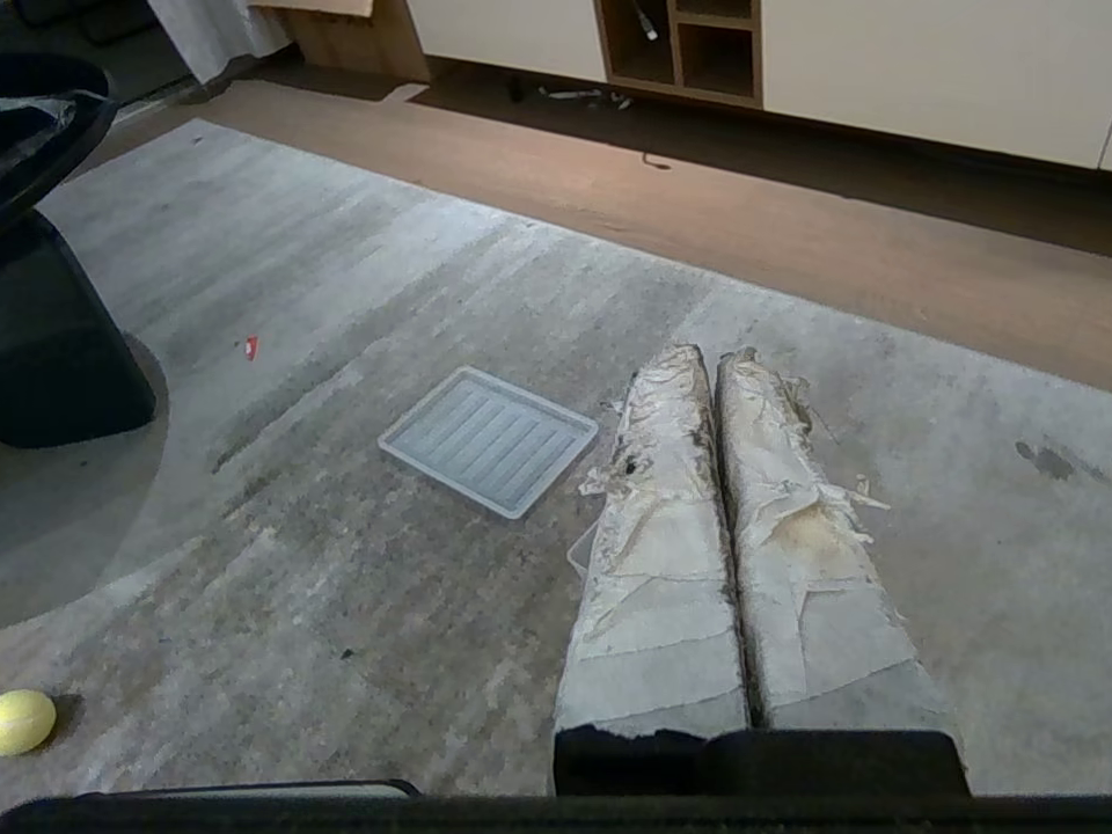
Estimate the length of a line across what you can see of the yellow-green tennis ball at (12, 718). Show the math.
Real span: about 6.6 cm
Edges: (1, 695), (28, 750)
Span in pixels = sqrt((28 - 1)^2 + (750 - 695)^2) = 61 px
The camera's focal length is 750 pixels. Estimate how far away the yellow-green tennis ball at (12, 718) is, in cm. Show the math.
Depth = focal length * real span / span in pixels = 750 * 6.6 / 61 = 81.1 cm
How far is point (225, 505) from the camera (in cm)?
102.5
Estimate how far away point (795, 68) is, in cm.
132.5
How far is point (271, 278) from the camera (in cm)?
142.3
